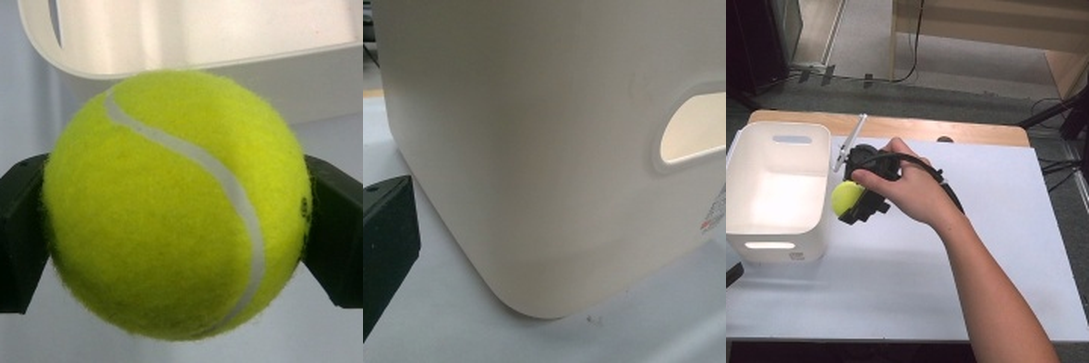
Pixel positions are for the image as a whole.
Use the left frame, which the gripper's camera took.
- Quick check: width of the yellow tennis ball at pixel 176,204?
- Around 6.5 cm, I'd say.
